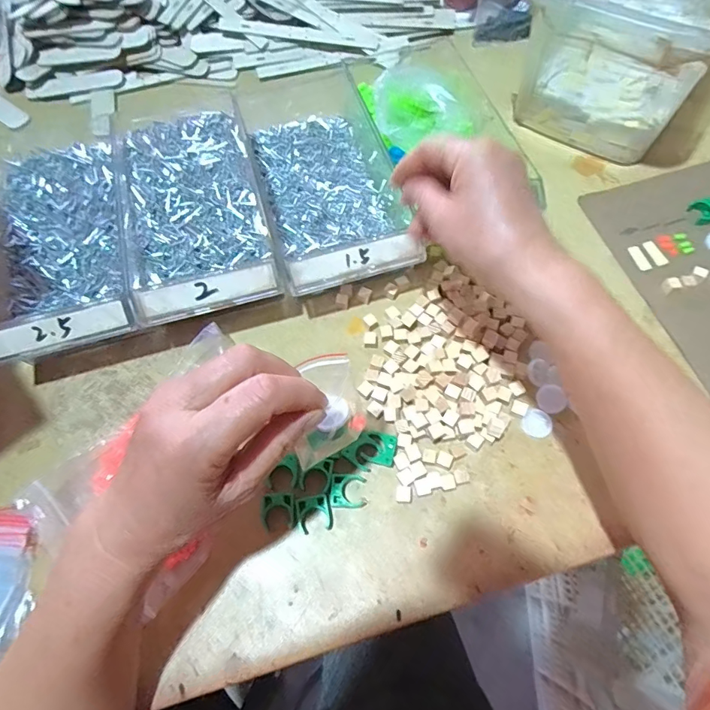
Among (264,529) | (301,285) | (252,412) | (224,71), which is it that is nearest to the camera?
(252,412)

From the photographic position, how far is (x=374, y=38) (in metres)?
0.577

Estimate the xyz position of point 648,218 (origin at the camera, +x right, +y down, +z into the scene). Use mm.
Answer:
(298, -139, 455)

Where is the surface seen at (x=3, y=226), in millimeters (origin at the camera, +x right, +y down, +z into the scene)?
(-322, -118, 409)

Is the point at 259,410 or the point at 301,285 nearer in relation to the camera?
the point at 259,410

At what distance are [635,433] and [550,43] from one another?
387 mm

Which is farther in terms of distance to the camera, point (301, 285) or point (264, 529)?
point (301, 285)

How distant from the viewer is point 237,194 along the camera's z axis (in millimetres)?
433

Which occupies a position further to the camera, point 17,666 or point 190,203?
point 190,203

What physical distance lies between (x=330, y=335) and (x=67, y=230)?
26.8 cm

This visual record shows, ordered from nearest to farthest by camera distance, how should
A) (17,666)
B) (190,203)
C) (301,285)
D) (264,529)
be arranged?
(17,666)
(264,529)
(301,285)
(190,203)

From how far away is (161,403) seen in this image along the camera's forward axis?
0.210m

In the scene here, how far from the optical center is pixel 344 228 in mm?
443

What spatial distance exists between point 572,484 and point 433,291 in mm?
197

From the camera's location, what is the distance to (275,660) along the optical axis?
0.994 feet

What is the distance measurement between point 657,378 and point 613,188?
33.5 centimetres

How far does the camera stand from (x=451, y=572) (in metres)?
0.321

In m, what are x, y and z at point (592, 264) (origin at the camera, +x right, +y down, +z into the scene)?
(0.226, -0.086, 0.425)

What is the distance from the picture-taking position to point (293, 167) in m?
0.478

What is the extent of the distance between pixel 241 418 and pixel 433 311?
9.83 inches

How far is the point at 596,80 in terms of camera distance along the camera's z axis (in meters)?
0.506

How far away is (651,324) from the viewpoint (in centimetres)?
40.4

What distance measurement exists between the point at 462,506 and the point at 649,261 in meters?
0.303
